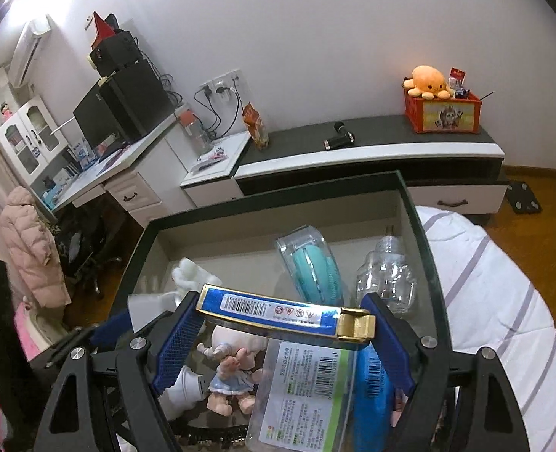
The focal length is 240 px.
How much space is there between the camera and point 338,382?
11.2 centimetres

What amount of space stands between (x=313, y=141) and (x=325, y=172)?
0.198 metres

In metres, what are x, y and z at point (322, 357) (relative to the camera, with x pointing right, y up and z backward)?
(0.027, -0.080, -0.125)

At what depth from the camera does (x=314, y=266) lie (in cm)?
15.3

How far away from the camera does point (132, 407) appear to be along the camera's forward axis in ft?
0.128

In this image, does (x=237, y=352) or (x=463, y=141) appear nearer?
(x=237, y=352)

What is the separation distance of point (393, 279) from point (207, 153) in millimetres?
1213

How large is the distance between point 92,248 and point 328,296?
191.1cm

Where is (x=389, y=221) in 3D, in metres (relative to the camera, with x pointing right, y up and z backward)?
(0.105, 0.005, -0.205)

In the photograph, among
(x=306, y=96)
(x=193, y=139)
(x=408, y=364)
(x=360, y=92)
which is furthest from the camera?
(x=193, y=139)

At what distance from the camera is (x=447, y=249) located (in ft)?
0.553

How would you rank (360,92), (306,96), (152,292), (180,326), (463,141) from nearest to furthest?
(180,326) < (152,292) < (463,141) < (360,92) < (306,96)

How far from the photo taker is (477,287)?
0.135m

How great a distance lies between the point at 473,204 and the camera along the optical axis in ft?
2.559

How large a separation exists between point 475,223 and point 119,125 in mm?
1790

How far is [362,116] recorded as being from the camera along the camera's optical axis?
3.373 ft

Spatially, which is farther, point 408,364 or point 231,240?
point 231,240

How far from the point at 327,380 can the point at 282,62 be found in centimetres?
115.4

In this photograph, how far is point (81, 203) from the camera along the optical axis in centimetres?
110.1

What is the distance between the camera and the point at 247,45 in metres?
0.850

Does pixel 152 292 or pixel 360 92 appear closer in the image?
pixel 152 292

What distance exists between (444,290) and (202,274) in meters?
0.202

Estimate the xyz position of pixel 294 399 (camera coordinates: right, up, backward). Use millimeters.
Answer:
(10, -103, -112)
